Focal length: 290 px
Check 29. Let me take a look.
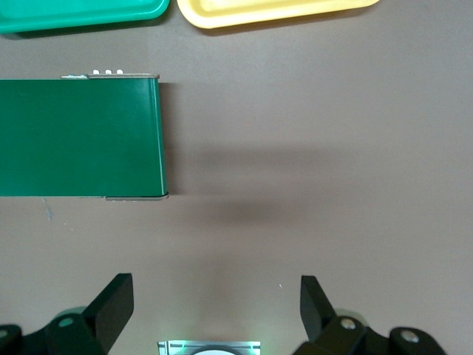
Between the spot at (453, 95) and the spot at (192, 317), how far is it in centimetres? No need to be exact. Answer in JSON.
{"value_cm": 56}
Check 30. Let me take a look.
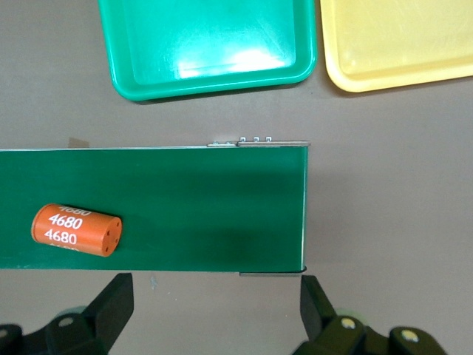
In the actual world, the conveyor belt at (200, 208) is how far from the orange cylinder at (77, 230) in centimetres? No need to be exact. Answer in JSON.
{"value_cm": 13}
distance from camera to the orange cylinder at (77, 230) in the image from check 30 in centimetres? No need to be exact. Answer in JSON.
{"value_cm": 31}
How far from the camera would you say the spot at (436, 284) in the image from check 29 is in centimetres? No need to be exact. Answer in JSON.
{"value_cm": 50}
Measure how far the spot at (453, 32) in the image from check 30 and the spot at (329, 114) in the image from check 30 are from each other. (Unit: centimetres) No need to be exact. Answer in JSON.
{"value_cm": 17}
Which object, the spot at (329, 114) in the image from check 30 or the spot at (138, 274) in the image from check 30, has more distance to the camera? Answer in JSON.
{"value": "spot at (138, 274) in the image from check 30"}
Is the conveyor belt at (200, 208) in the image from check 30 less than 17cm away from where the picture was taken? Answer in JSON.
{"value": false}
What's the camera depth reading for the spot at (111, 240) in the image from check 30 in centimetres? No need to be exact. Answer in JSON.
{"value_cm": 32}
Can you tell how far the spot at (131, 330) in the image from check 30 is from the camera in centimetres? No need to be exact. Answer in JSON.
{"value_cm": 45}
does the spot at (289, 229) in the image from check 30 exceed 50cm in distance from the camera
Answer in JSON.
{"value": false}
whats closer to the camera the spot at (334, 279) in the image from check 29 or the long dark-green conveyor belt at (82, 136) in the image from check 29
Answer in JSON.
{"value": "long dark-green conveyor belt at (82, 136) in the image from check 29"}
